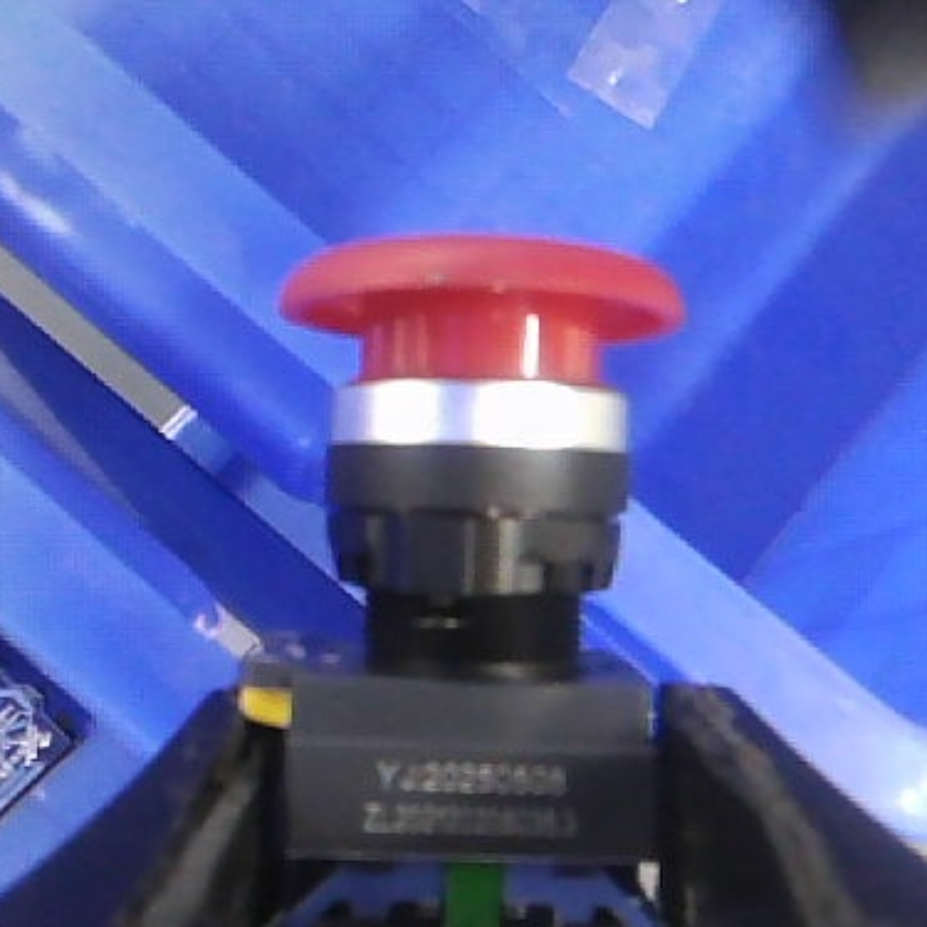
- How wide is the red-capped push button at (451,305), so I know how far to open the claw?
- roughly 1.2 centimeters
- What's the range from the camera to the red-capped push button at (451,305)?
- The camera is 10.0 centimeters from the red-capped push button at (451,305).
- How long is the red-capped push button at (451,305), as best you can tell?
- Looks like 3.5 centimeters.
